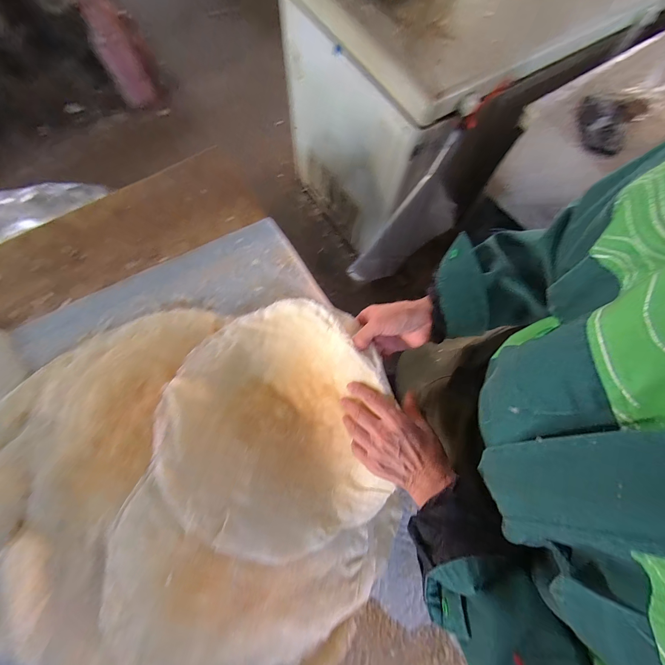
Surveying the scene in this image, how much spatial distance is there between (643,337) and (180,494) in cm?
50.4

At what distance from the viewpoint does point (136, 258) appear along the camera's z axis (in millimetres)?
571

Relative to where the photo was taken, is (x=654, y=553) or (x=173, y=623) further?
(x=173, y=623)

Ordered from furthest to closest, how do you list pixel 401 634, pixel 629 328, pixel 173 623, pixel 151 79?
pixel 151 79, pixel 401 634, pixel 173 623, pixel 629 328

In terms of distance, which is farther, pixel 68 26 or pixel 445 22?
pixel 68 26

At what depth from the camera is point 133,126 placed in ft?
5.782

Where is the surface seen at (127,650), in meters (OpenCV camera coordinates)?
(-0.270, 0.419, 0.378)

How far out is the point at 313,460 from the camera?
43.8 cm

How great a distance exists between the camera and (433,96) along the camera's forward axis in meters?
0.727

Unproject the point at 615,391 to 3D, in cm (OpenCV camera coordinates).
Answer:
(16.4, 3.4, 16.6)

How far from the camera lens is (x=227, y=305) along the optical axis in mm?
535

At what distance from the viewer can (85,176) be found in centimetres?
177.1

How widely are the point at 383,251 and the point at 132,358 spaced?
1083mm

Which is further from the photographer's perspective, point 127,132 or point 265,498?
point 127,132

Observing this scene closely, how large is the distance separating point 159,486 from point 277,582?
21.3 centimetres

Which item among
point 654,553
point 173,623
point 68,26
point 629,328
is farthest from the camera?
point 68,26

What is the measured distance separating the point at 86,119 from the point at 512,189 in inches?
88.95

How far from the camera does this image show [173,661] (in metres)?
0.378

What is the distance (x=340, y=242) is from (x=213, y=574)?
1.500 m

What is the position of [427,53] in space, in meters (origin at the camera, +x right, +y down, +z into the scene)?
(0.242, -0.715, 0.733)

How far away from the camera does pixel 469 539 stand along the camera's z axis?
0.269m

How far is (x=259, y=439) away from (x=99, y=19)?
92.75 inches

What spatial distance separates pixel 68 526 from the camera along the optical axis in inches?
15.94
